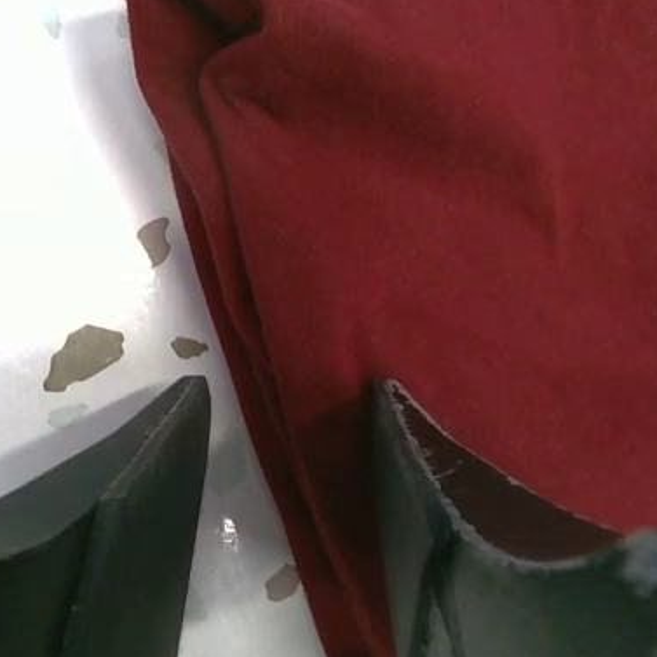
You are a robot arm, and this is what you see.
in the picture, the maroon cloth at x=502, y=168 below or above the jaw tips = above
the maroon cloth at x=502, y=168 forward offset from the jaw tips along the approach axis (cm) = 6
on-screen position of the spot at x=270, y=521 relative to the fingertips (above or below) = below
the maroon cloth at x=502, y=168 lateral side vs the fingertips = right
